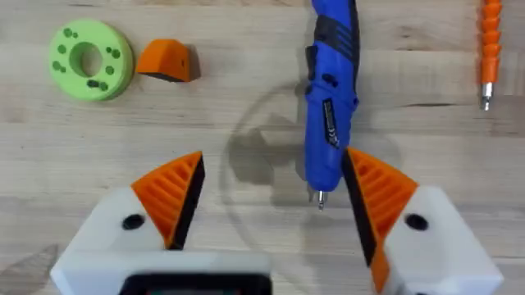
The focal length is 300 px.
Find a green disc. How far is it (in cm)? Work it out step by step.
Location: (86, 34)
Endpoints: (49, 60), (132, 60)
Size in pixels = 132 - 49 = 83 px
True size ≈ 9.1 cm
Depth = focal length · true size / size in pixels = 300 · 9.1 / 83 = 32.9 cm
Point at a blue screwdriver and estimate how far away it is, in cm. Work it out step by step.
Location: (332, 54)
Endpoints: (307, 104), (357, 105)
Size in pixels = √((357 - 307)² + (105 - 104)²) = 50 px
True size ≈ 5.1 cm
Depth = focal length · true size / size in pixels = 300 · 5.1 / 50 = 30.6 cm
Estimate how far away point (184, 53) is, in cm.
32.4
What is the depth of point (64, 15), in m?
0.348
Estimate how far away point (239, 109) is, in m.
0.347
